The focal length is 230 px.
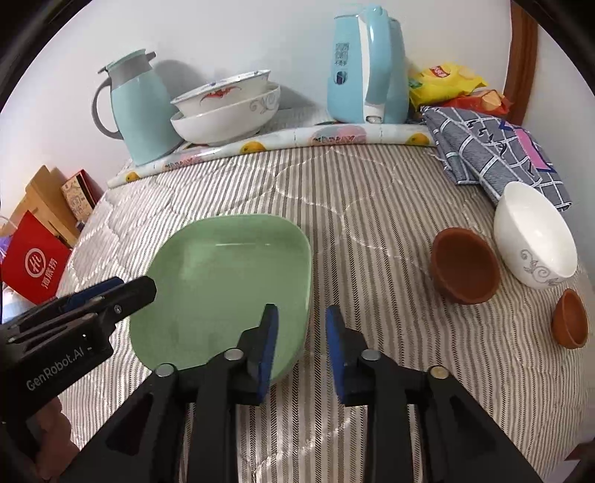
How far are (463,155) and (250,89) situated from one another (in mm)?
305

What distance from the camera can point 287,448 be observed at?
0.117m

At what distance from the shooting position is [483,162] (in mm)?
191

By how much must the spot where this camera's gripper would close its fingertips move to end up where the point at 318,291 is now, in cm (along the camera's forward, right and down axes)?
(5.6, 1.2, -0.6)

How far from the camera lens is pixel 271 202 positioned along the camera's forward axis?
0.812ft

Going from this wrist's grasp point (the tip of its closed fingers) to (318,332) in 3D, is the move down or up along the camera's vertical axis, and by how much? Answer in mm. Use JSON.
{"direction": "down", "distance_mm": 23}

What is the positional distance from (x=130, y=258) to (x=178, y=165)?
0.565 feet

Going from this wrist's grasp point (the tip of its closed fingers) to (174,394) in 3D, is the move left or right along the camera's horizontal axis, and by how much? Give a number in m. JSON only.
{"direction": "left", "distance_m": 0.044}

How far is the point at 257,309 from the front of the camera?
0.544 ft

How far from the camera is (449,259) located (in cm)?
16.8

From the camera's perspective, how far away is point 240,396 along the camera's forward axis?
6.4 centimetres

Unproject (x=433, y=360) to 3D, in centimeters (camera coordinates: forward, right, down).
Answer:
(14.0, 10.0, 8.1)

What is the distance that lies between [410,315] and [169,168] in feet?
1.292

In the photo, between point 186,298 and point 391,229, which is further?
point 391,229

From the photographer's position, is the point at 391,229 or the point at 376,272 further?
the point at 391,229

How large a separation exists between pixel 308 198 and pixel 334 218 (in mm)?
40

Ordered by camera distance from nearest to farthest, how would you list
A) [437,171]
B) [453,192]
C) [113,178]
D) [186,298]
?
[186,298], [453,192], [437,171], [113,178]

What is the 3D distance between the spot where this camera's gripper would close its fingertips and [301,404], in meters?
0.069

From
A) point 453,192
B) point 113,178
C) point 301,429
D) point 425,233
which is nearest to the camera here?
point 301,429

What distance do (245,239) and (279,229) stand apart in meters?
0.034

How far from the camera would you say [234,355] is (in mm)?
77

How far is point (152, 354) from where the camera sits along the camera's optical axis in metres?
0.133

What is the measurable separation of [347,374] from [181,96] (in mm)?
469

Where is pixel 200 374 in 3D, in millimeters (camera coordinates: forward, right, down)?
(69, -37, 44)

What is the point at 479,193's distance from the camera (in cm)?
23.1

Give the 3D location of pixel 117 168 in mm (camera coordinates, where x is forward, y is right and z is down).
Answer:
(470, -542, -251)
